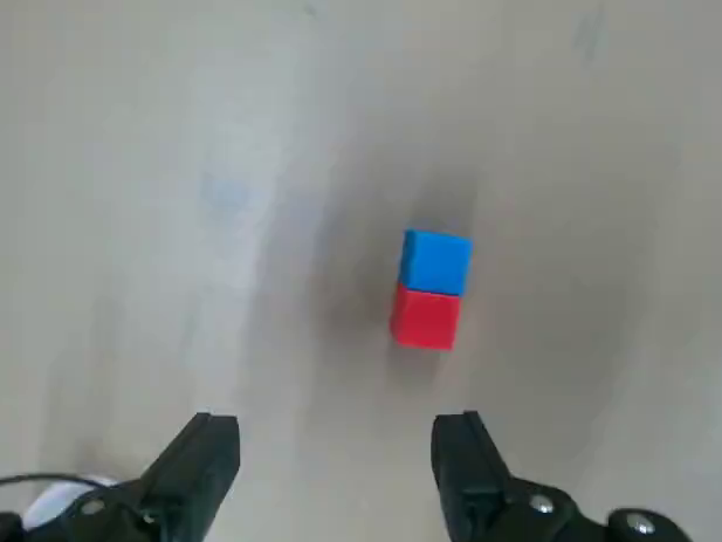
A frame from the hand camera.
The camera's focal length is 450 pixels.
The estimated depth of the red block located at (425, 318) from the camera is 27.1 centimeters.
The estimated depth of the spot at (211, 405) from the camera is 30.8 centimeters.
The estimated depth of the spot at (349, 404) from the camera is 31.7 centimeters.
